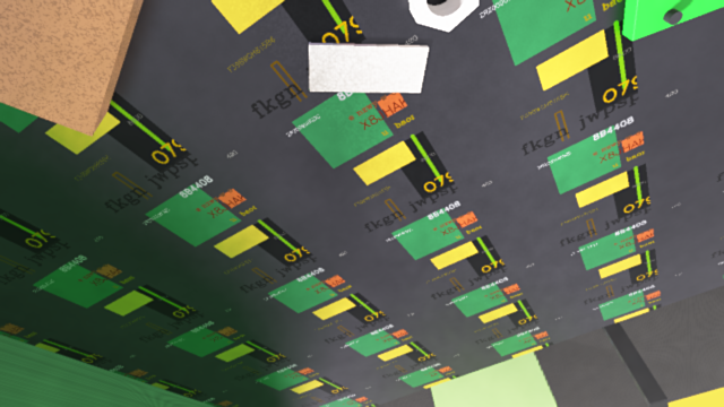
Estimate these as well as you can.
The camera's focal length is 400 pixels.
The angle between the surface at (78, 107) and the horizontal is 0 degrees.
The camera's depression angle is 46 degrees.
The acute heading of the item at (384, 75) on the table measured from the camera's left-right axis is 4 degrees.
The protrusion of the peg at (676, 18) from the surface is 0.006 m.
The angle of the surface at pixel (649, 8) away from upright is 90 degrees.
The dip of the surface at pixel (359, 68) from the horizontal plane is 0 degrees.
